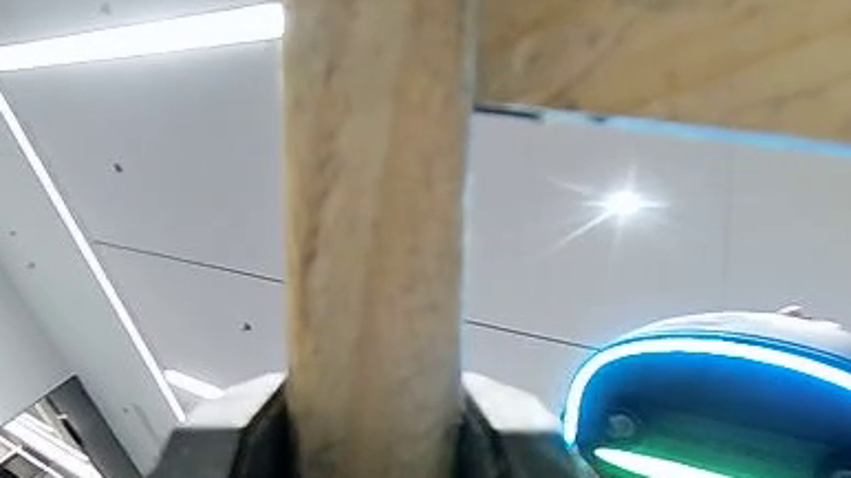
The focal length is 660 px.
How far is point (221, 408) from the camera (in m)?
0.084
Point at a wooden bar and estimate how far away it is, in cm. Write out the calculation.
Pixel: (380, 194)
Opposite edges: (287, 279), (459, 279)
Size in pixels = 459 − 287 = 172 px
True size ≈ 2.1 cm
Distance = focal length × true size ÷ size in pixels = 660 × 2.1 ÷ 172 = 8.1 cm
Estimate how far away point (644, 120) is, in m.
0.084
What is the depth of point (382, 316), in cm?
8.1
